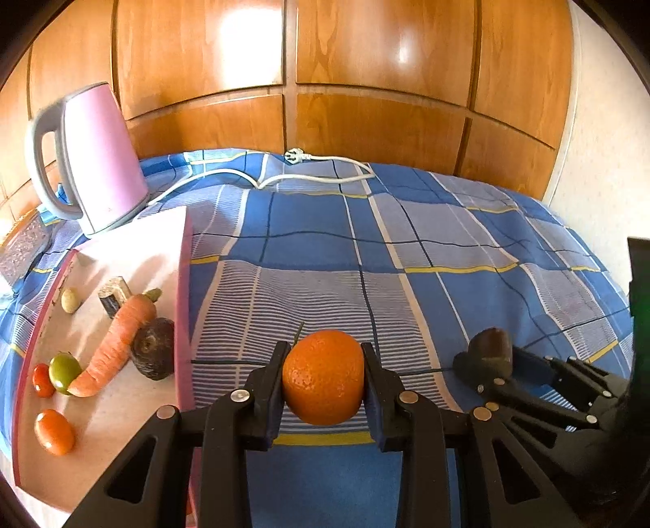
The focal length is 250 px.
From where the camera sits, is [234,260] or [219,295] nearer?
[219,295]

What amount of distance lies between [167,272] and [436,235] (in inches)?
12.12

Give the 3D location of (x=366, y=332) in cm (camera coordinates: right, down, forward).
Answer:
(3.2, 3.7, 18.1)

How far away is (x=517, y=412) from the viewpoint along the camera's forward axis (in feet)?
0.243

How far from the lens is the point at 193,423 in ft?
0.212

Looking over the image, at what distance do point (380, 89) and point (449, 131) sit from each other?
17.9cm

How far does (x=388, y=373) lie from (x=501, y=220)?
0.401 metres

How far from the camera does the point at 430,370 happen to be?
0.156m

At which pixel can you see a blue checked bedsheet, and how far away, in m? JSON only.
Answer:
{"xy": [406, 252], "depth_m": 0.259}

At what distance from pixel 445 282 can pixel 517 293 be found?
0.096 meters

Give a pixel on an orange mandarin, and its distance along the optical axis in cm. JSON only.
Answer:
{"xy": [323, 378], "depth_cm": 8.3}

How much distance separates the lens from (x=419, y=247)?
0.265 meters

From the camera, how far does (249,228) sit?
10.80 inches

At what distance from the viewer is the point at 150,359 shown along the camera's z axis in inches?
4.86

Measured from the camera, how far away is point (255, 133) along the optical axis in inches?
16.24

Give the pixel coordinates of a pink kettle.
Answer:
(102, 159)

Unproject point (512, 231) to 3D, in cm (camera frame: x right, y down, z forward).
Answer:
(31.0, -8.5, 31.7)

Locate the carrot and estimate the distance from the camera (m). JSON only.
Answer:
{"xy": [118, 345], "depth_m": 0.129}

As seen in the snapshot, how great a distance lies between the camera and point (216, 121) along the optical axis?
0.382m

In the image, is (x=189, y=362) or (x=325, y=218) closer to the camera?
(x=189, y=362)
